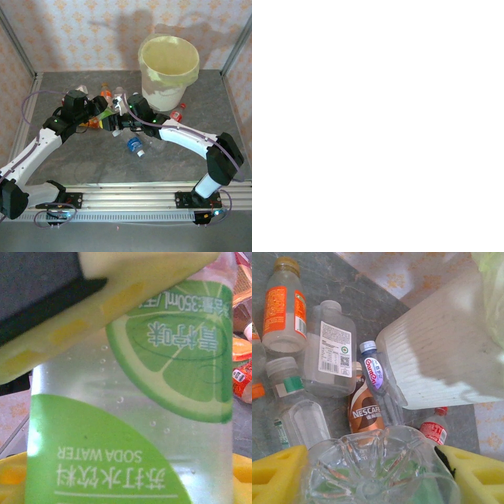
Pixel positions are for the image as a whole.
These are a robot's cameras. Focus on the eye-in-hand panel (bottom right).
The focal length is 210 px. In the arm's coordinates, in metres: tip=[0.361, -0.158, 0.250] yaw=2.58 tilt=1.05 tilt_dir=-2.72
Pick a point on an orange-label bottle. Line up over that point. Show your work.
Orange-label bottle: at (282, 310)
Where the gripper would land: (374, 455)
Gap right in the picture ≈ -0.002 m
Gap up in the picture ≈ 0.184 m
Picture right, in the arm's axes = (cos(yaw), sin(yaw)) = (cos(2.58), sin(2.58)) = (-0.846, 0.533)
Picture up, in the arm's axes = (-sin(yaw), cos(yaw)) = (-0.533, -0.846)
Move = gap right × picture right + gap up × picture up = -0.002 × (-0.846, 0.533) + 0.184 × (-0.533, -0.846) = (-0.096, -0.157) m
Goal = tip + move = (0.361, -0.158) + (-0.096, -0.157) = (0.265, -0.315) m
Distance to move = √((-0.096)² + (-0.157)²) = 0.184 m
Lined up before moving (within 0.02 m)? 0.184 ≥ 0.02, so no
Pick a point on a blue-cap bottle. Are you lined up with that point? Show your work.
Blue-cap bottle: at (377, 375)
Where the gripper would land: (374, 455)
Gap right in the picture ≈ 0.181 m
Gap up in the picture ≈ 0.139 m
Picture right, in the arm's axes = (cos(yaw), sin(yaw)) = (cos(2.58), sin(2.58)) = (-0.846, 0.533)
Picture up, in the arm's axes = (-sin(yaw), cos(yaw)) = (-0.533, -0.846)
Move = gap right × picture right + gap up × picture up = 0.181 × (-0.846, 0.533) + 0.139 × (-0.533, -0.846) = (-0.227, -0.021) m
Goal = tip + move = (0.361, -0.158) + (-0.227, -0.021) = (0.134, -0.179) m
Distance to move = √((-0.227)² + (-0.021)²) = 0.228 m
Lined up (within 0.02 m)? 0.228 ≥ 0.02, so no
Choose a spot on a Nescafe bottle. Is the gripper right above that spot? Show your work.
Nescafe bottle: at (366, 410)
Where the gripper would land: (374, 455)
Gap right in the picture ≈ 0.152 m, after correcting for the viewing angle (in raw pixels, the point is left of the landing spot)
Gap up in the picture ≈ 0.070 m
Picture right, in the arm's axes = (cos(yaw), sin(yaw)) = (cos(2.58), sin(2.58)) = (-0.846, 0.533)
Picture up, in the arm's axes = (-sin(yaw), cos(yaw)) = (-0.533, -0.846)
Move = gap right × picture right + gap up × picture up = 0.152 × (-0.846, 0.533) + 0.070 × (-0.533, -0.846) = (-0.166, 0.022) m
Goal = tip + move = (0.361, -0.158) + (-0.166, 0.022) = (0.195, -0.136) m
Distance to move = √((-0.166)² + 0.022²) = 0.167 m
Lined up (within 0.02 m)? 0.167 ≥ 0.02, so no
